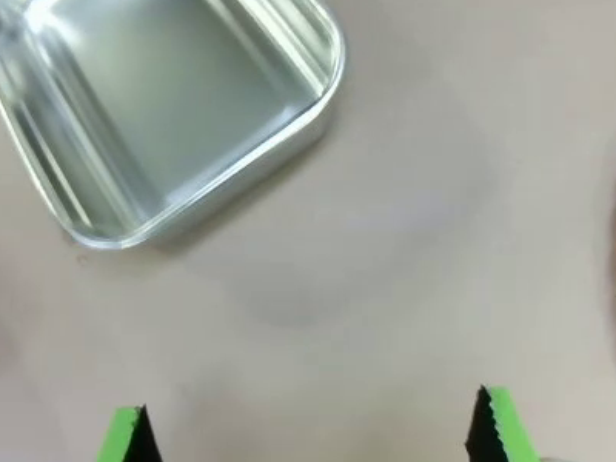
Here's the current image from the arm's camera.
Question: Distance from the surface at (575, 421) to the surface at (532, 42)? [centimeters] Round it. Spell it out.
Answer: Seventeen centimetres.

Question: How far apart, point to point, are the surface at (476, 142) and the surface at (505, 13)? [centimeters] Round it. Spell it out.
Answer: Seven centimetres.

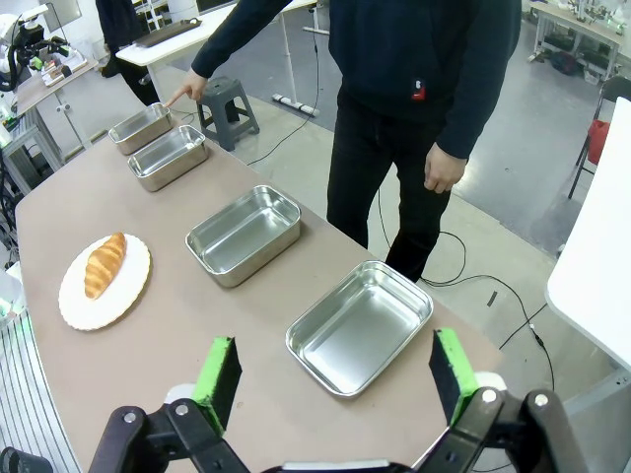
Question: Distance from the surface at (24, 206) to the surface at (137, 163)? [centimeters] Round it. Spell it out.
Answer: Forty-seven centimetres.

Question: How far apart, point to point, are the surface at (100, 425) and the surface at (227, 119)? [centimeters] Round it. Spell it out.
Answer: Two hundred eighteen centimetres.

